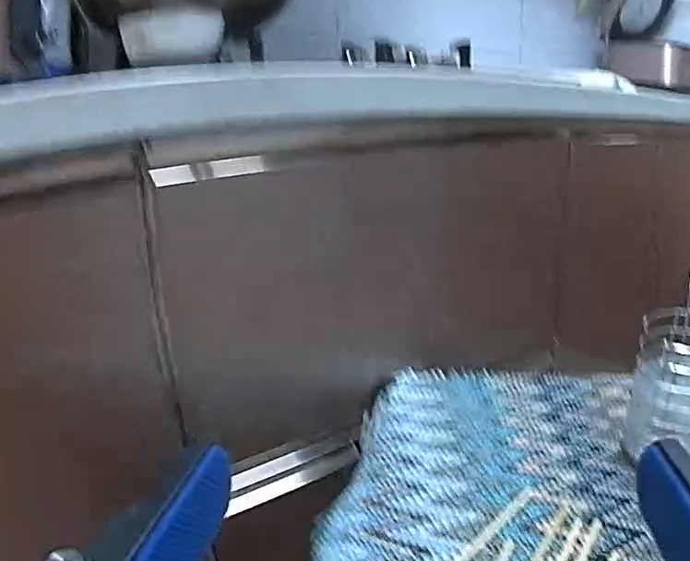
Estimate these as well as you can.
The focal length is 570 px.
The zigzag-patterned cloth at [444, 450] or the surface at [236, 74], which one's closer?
surface at [236, 74]
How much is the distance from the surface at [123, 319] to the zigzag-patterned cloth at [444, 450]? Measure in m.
0.314
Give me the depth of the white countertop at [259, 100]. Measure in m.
0.458
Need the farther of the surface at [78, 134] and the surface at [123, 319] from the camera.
surface at [123, 319]
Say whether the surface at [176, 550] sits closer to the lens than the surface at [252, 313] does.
yes
